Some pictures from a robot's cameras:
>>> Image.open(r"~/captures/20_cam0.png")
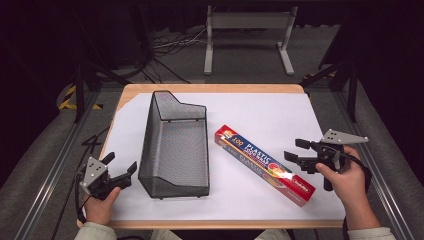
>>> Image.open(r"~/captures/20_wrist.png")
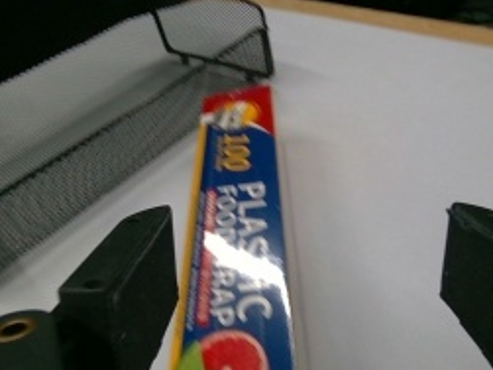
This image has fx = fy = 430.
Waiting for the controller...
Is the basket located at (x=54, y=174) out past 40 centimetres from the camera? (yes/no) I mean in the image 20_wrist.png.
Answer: no
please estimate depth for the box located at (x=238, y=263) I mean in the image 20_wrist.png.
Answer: 19.8 centimetres
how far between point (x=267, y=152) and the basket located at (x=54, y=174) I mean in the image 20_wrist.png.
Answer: 14.9 centimetres
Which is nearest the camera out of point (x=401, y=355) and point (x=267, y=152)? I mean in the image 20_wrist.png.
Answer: point (x=401, y=355)
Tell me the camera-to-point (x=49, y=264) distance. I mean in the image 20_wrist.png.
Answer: 30.8 centimetres
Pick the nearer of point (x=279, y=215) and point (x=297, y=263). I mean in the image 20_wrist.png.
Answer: point (x=279, y=215)
